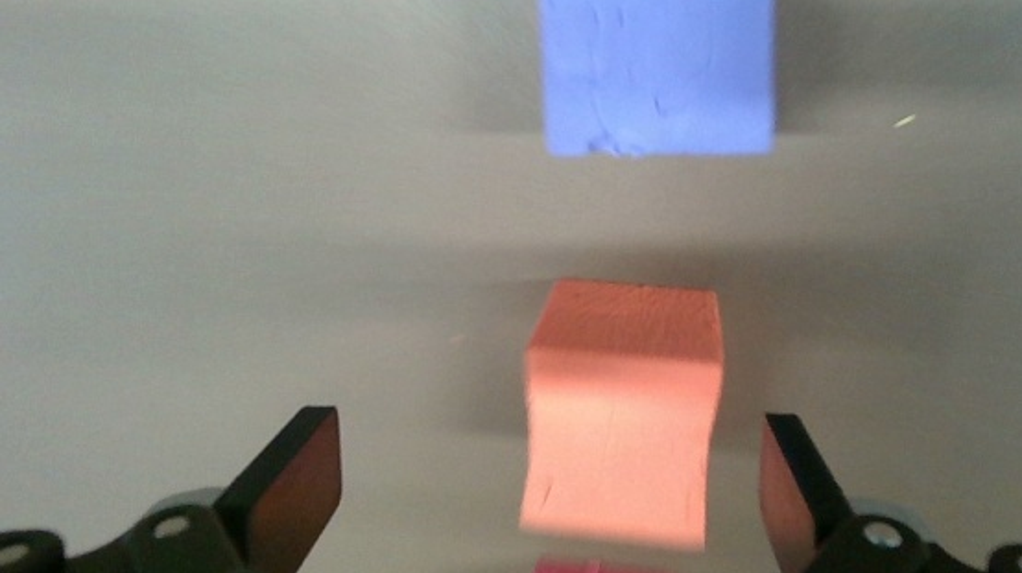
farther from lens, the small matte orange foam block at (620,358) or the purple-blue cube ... The small matte orange foam block.
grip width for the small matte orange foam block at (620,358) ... 55 millimetres.
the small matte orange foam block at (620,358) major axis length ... 83 millimetres.
